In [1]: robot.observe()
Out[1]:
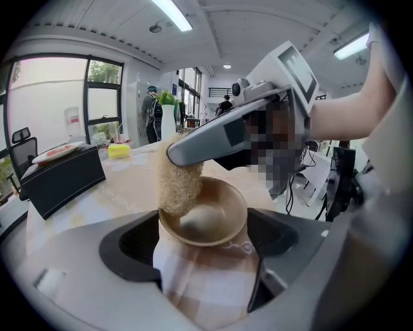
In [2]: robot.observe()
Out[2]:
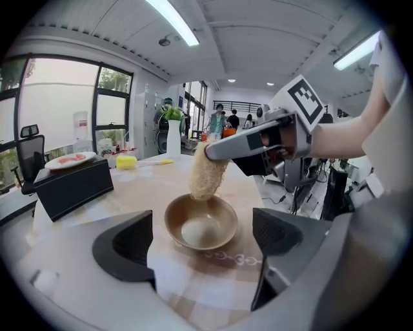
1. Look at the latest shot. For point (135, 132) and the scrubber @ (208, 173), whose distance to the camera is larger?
point (135, 132)
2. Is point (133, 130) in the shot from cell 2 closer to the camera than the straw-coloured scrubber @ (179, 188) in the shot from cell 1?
no
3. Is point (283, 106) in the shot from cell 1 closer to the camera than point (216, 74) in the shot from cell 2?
yes
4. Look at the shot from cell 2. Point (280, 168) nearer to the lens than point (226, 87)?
yes
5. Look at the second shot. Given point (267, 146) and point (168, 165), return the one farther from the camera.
point (168, 165)
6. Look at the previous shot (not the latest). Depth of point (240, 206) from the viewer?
88 mm
